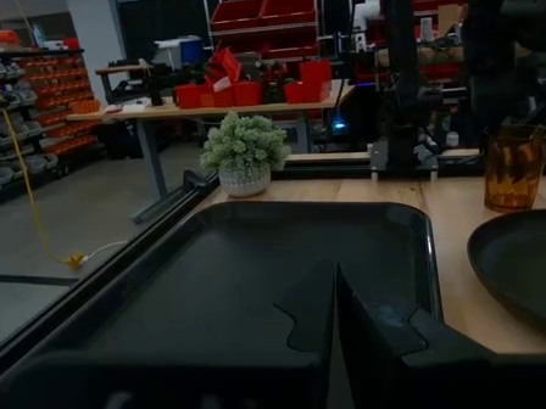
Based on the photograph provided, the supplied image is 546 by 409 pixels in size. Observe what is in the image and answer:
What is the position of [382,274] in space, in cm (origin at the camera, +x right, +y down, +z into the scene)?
(12.4, 8.0, 43.8)

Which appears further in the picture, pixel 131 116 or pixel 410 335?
pixel 131 116

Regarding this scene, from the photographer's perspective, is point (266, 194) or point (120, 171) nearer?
point (266, 194)

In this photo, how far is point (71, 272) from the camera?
229.7 centimetres

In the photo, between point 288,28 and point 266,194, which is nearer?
point 266,194

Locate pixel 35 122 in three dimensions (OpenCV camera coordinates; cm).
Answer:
(-232.6, -80.9, 408.0)

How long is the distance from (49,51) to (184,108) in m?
2.56

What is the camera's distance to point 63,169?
14.032 ft

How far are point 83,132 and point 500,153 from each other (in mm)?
4762

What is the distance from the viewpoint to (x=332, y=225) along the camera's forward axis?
0.57 meters

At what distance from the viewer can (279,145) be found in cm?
69.9

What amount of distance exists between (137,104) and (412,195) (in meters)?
2.77

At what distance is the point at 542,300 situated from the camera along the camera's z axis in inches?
14.21

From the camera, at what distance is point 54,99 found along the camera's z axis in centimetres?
427.1

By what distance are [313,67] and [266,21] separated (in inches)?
92.73

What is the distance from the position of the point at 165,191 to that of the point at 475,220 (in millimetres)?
2900

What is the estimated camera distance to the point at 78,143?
4.46 metres

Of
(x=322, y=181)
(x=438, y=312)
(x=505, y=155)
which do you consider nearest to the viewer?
(x=438, y=312)

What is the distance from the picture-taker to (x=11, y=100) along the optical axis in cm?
386.1

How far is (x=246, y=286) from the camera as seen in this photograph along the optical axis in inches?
17.89

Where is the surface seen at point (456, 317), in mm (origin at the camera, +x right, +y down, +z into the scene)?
(175, 108, 360)

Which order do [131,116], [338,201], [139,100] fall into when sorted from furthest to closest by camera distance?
1. [139,100]
2. [131,116]
3. [338,201]

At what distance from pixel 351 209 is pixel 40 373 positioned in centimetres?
56.7
